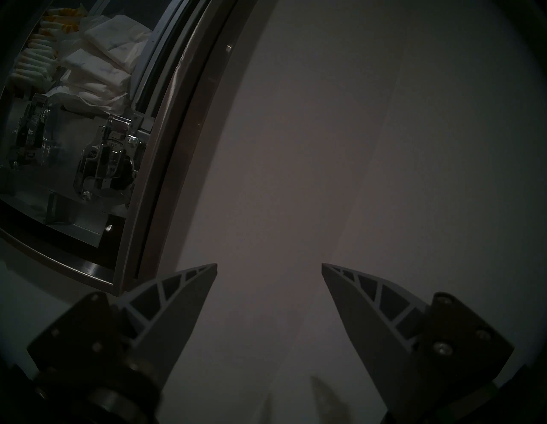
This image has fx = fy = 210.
For point (221, 334) and point (399, 240), how much farther from the camera is the first? In centimetres, please. Roughly is fine. Don't use digits.
=> Eight centimetres.
Who is nearer to the camera, point (399, 193) or point (256, 360)?
=> Point (399, 193).
What is the distance between the camera and point (405, 110)? In centimetres, please. Roughly is fine. Don't use digits.
=> Twenty-eight centimetres.
Am I right that point (266, 105) is closer to the camera than point (157, 90), or not?
=> No.
Find the real distance, not the image one, between point (157, 90) and point (399, 193). In centimetres, please. Roughly is fine. Don't use digits.
=> Thirty-three centimetres.
